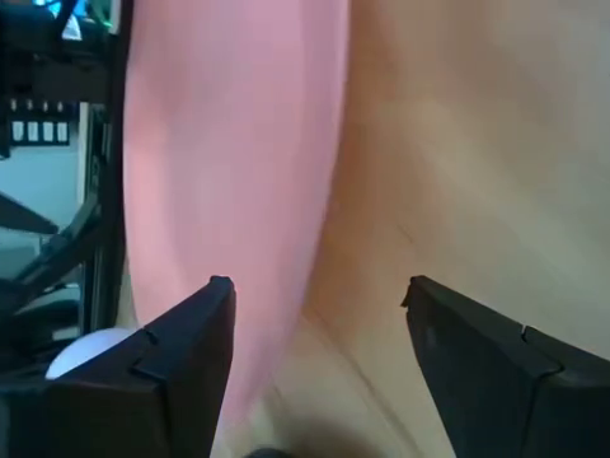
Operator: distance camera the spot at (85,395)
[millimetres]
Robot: 38 millimetres.
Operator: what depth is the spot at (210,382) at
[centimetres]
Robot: 8.0 centimetres.
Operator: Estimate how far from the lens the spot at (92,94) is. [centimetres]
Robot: 27.0 centimetres.
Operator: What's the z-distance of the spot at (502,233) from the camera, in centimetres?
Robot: 10.3 centimetres.
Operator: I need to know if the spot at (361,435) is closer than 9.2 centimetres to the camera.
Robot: No.
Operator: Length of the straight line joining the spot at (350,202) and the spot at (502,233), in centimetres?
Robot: 5.3 centimetres.
